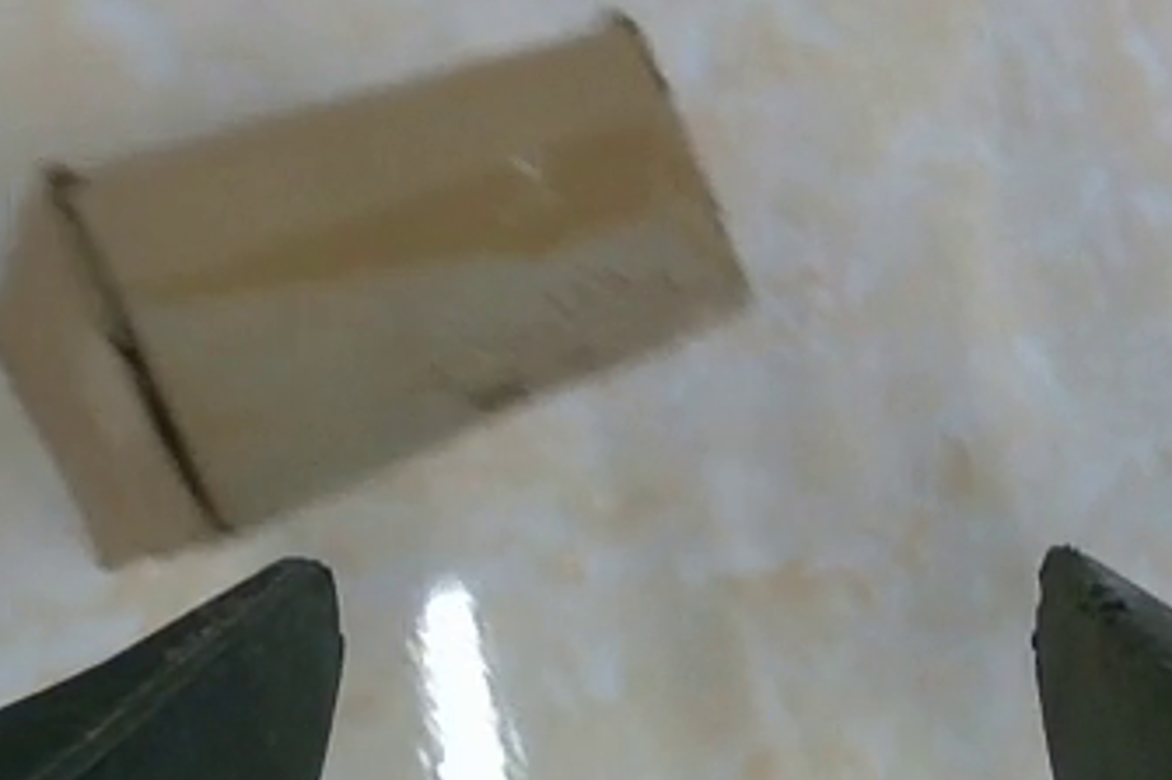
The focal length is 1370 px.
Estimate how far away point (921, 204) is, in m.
0.427
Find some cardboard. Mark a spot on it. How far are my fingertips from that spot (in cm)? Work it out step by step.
Where the fingertips would meet: pixel (680, 591), depth ≈ 14.9 cm
Cardboard: pixel (246, 316), depth ≈ 21.3 cm
Forward = object depth - fingertip depth = 21.3 - 14.9 = 6.4 cm
Right of the fingertips ≈ -6.7 cm
Down from the fingertips ≈ -3.5 cm
Total distance = √(forward² + right² + down²) = √(6.4² + (-6.7)² + (-3.5)²) = 9.9 cm
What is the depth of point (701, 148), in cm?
38.9
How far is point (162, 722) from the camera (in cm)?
10.0
